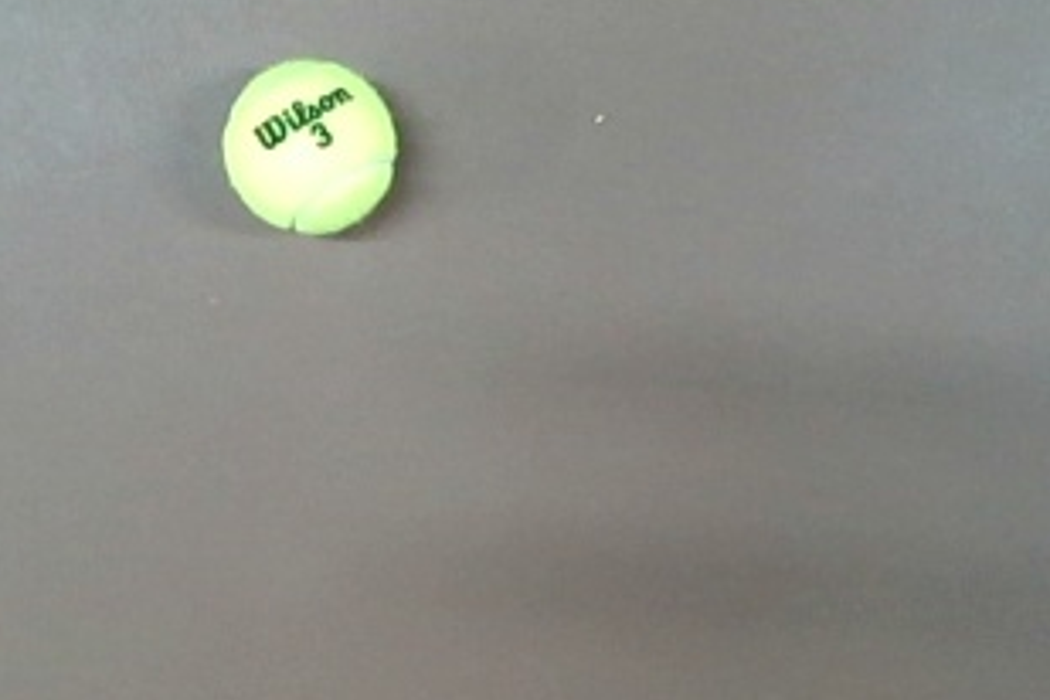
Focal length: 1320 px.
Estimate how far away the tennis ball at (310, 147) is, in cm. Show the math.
Physical size: about 6.8 cm
Opposite edges: (310, 59), (310, 236)
Size in the image = 236 - 59 = 177 px
Distance = focal length * physical size / size in the image = 1320 * 6.8 / 177 = 50.7 cm
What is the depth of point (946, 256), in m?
0.58
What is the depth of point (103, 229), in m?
0.57
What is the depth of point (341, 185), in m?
0.51
